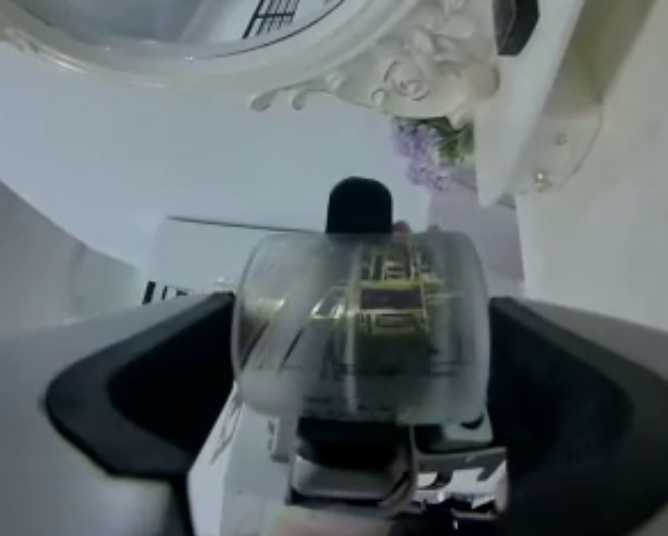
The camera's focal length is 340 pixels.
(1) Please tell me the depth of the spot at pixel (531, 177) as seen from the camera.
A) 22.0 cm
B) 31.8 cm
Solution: B) 31.8 cm
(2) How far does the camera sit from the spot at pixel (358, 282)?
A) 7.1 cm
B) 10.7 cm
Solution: B) 10.7 cm
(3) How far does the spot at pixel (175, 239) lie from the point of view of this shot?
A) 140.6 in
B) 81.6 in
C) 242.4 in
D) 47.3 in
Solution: D) 47.3 in
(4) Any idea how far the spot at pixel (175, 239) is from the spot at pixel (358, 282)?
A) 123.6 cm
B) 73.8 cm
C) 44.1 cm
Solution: A) 123.6 cm
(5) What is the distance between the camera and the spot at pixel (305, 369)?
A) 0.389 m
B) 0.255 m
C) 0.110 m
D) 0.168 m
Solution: C) 0.110 m
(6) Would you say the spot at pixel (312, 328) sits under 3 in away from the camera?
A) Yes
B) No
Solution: B) No
